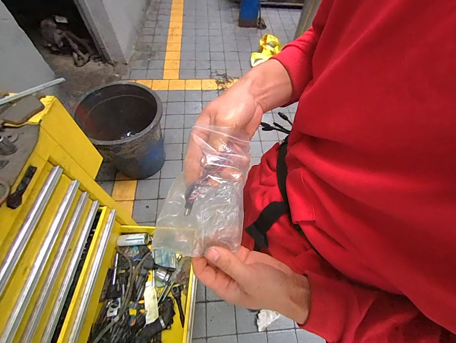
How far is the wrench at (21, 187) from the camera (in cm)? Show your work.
Edge pixels: (30, 166), (10, 208)
Physical size parallel to the image plane ~ 10.1 cm
Size in the image = sqrt((30 - 10)**2 + (208 - 166)**2) = 47 px
Focal length ~ 220 px
Depth = focal length * physical size / size in the image = 220 * 10.1 / 47 = 47.3 cm
